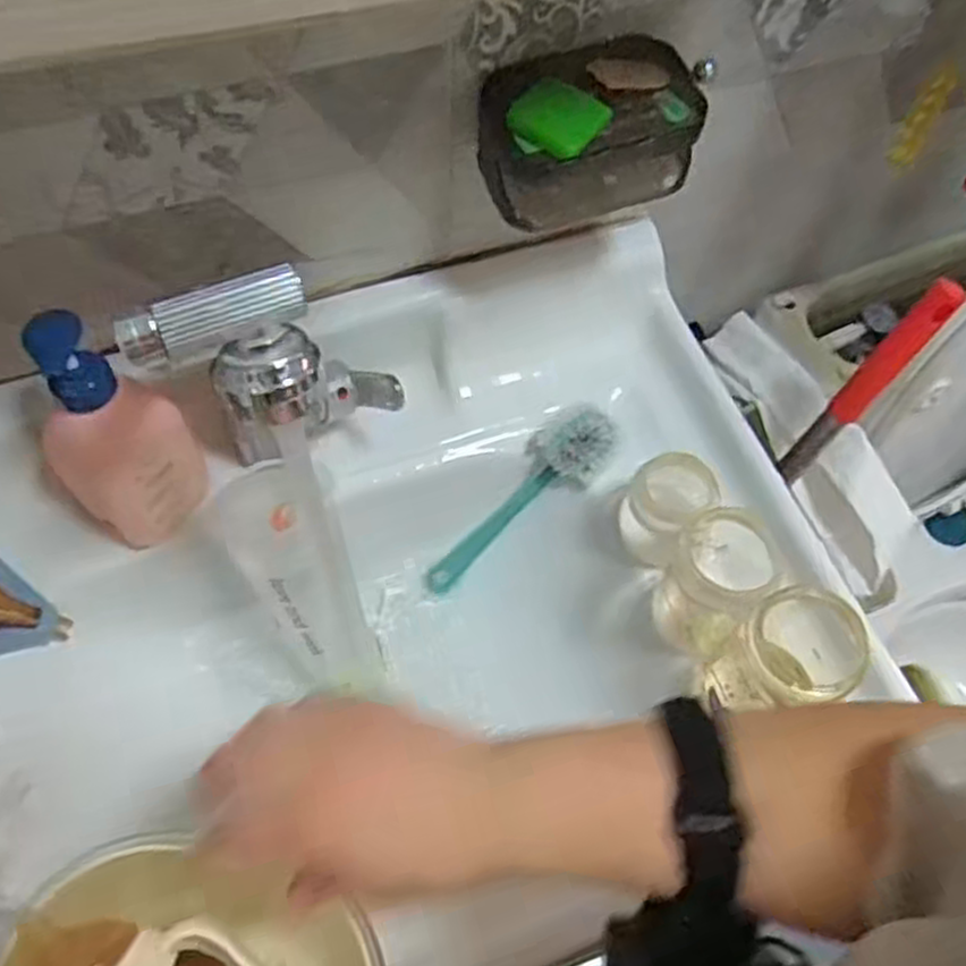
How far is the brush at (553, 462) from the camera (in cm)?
70.3
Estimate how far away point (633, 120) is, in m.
0.514
